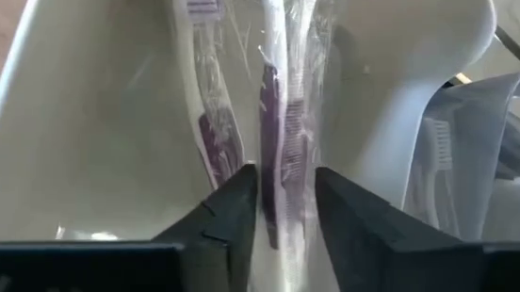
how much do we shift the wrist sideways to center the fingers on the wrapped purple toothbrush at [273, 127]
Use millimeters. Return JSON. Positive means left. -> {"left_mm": 6}
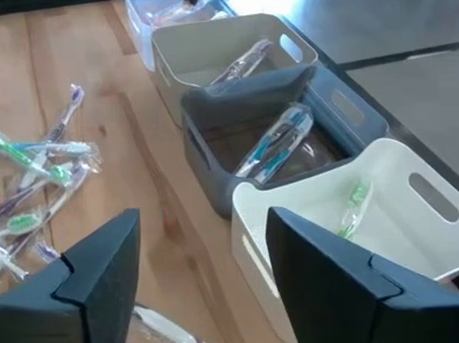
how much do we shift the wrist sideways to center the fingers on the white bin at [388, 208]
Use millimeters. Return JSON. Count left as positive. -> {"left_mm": -217}
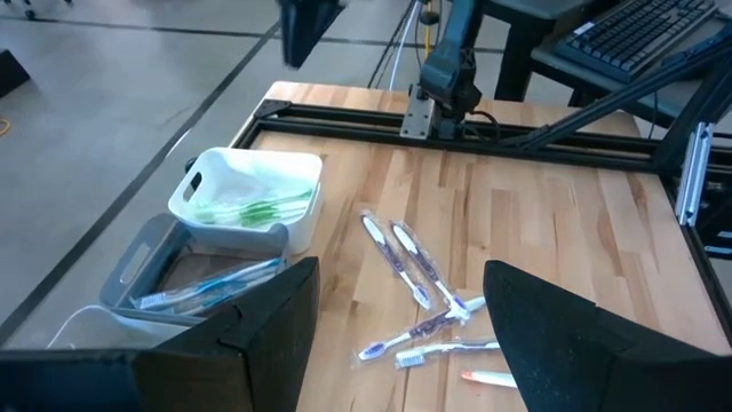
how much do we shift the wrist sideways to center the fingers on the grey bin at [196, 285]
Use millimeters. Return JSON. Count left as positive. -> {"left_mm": 235}
